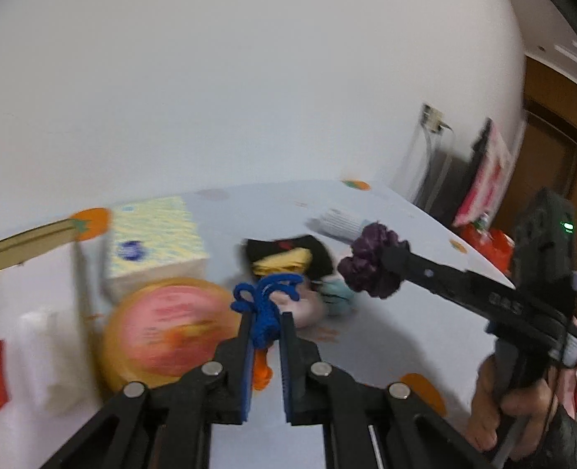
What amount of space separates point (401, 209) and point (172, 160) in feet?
1.686

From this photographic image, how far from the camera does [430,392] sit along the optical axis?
0.191 m

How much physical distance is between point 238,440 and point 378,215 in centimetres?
48.6

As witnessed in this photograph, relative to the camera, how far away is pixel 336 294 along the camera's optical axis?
0.845ft

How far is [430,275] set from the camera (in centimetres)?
15.5

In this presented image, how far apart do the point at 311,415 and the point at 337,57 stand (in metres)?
0.575

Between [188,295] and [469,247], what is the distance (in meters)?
0.590

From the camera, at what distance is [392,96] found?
0.581m

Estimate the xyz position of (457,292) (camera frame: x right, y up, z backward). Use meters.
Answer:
(0.104, -0.032, -0.128)

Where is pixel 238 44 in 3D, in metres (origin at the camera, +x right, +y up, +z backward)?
(-0.074, 0.317, -0.328)

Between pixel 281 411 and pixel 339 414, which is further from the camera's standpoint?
pixel 281 411

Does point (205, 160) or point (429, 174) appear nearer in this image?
point (205, 160)

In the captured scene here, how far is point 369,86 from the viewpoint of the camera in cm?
52.3

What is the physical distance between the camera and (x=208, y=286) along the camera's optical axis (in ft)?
0.619

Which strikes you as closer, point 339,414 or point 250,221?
point 339,414

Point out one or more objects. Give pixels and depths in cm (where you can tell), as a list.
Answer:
- table (378, 346): 23.4 cm
- blue cord (263, 304)
- round orange tub (166, 329): 14.6 cm
- tissue pack (154, 247): 21.3 cm

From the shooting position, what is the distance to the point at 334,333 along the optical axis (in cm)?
24.0

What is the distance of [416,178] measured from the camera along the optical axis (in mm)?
880
